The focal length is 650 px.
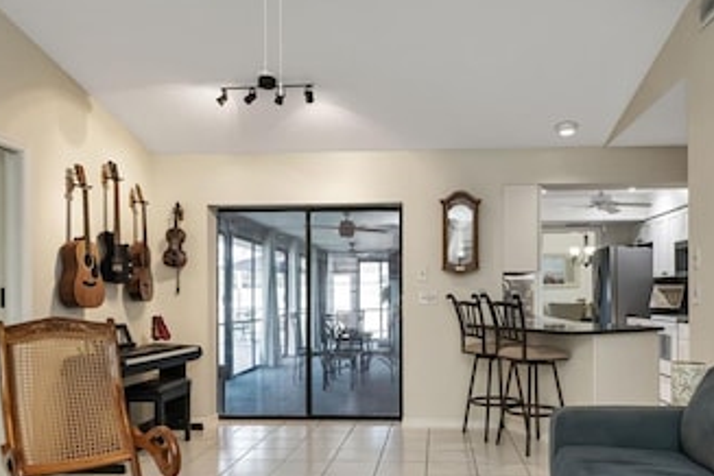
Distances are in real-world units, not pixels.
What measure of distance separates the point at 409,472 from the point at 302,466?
738 millimetres

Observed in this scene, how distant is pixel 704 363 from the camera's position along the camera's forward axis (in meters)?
3.38

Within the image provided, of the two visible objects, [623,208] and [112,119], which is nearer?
[112,119]

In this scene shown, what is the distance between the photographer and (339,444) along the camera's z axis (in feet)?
16.4

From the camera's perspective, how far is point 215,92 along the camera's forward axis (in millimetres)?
4975

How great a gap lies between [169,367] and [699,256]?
3.83 metres

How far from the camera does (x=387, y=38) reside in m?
4.18

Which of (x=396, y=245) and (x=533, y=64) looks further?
(x=396, y=245)

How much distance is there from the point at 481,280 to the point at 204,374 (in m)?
2.64

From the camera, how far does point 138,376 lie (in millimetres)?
4609

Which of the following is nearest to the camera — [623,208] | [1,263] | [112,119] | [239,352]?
[1,263]

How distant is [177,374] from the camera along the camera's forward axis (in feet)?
17.8

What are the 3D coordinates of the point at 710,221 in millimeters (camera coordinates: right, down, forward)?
(1884, -84, 3384)

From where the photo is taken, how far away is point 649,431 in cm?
288

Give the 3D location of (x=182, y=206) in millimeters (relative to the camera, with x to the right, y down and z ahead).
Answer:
(-1588, -280, 6090)

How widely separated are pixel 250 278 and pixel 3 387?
3.68 meters

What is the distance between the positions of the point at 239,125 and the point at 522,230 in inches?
102

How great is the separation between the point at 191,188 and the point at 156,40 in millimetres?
2002

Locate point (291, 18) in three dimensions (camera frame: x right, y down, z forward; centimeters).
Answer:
(-39, -131, 400)

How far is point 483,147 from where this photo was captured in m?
5.76

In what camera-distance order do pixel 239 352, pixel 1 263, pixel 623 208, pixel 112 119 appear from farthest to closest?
1. pixel 623 208
2. pixel 239 352
3. pixel 112 119
4. pixel 1 263

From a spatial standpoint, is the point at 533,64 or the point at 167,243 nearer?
the point at 533,64

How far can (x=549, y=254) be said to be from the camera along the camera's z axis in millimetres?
10540
